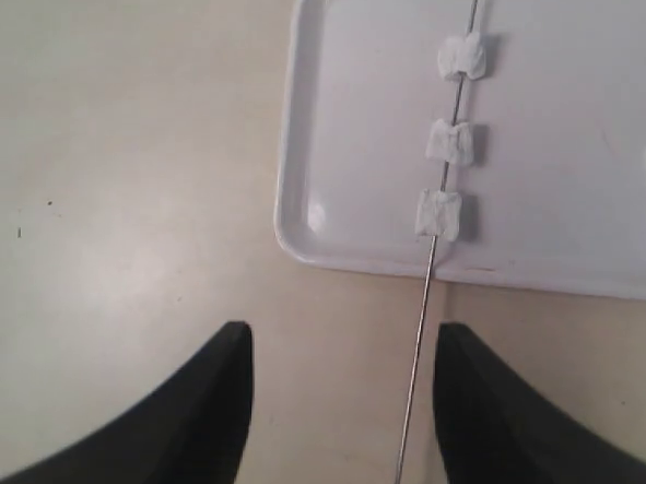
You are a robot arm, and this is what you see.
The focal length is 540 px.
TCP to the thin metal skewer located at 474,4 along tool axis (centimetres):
25
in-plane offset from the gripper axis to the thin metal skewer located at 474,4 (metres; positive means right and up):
[0.08, 0.08]
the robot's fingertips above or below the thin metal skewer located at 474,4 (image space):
below
